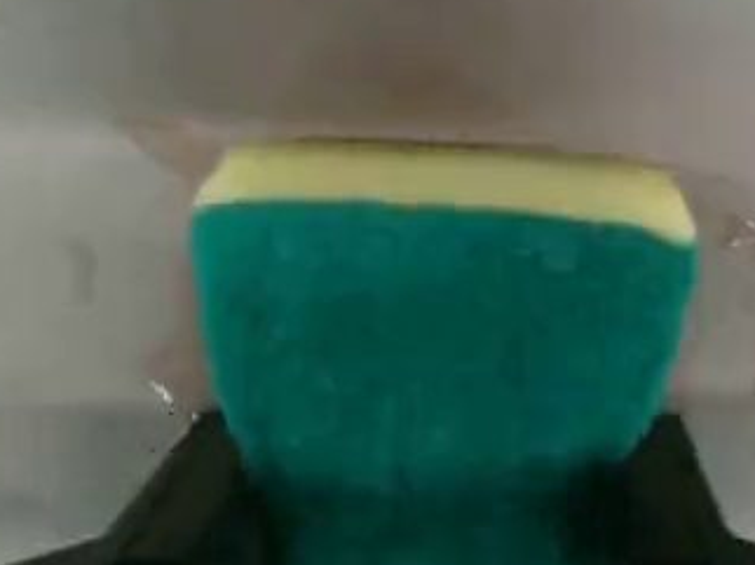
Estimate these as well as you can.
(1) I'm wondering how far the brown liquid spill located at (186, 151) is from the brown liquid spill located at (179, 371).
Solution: 40 mm
